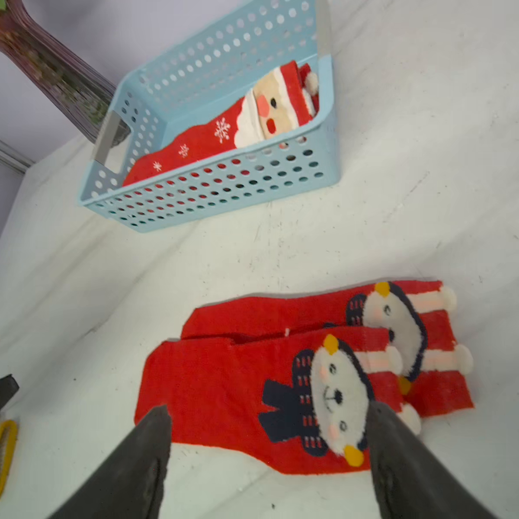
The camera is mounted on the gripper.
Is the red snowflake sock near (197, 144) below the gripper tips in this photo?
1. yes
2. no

2.

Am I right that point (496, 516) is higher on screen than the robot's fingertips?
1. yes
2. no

2.

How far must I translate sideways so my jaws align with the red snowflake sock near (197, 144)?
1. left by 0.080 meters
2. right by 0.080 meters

1.

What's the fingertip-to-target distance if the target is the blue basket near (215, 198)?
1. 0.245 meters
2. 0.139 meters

1.

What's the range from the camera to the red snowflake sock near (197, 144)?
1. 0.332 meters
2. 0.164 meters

1.

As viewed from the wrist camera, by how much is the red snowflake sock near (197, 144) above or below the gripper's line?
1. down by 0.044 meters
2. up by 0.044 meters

2.

